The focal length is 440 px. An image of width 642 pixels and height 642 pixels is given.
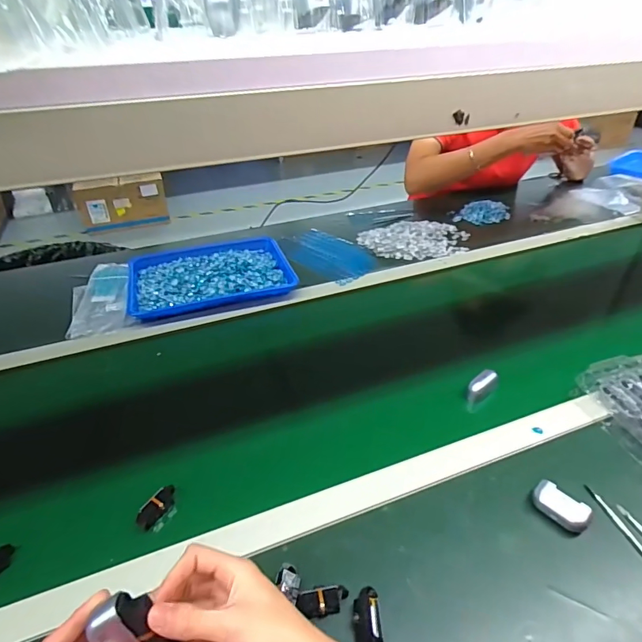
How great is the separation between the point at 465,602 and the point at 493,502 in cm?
12.4

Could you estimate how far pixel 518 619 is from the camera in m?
0.436

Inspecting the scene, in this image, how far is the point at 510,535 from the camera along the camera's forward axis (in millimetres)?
500

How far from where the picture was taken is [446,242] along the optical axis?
3.498 ft

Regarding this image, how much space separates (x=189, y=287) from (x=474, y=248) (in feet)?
2.173

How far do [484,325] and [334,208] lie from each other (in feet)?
2.250

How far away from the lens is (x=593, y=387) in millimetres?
639

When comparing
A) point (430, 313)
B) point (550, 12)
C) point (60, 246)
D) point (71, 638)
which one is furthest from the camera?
point (60, 246)

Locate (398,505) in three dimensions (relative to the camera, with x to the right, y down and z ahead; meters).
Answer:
(0.091, 0.218, 0.520)

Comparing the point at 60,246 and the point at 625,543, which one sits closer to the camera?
the point at 625,543

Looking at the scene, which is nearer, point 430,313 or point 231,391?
point 231,391

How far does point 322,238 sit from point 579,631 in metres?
0.886

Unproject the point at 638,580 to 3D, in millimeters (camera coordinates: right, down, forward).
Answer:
(328, 269, 460)

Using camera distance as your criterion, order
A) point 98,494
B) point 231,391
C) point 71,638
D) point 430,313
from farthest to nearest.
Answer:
1. point 430,313
2. point 231,391
3. point 98,494
4. point 71,638

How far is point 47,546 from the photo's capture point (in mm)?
508

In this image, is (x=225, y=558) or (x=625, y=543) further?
(x=625, y=543)

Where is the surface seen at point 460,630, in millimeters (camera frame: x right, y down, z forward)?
(134, 299, 424)

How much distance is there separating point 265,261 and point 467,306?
2.230 feet

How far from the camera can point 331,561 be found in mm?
465

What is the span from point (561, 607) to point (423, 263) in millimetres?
702

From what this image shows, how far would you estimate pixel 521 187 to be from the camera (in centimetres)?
145.5

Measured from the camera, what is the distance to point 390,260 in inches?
39.92

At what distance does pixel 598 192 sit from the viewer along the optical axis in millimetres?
1313
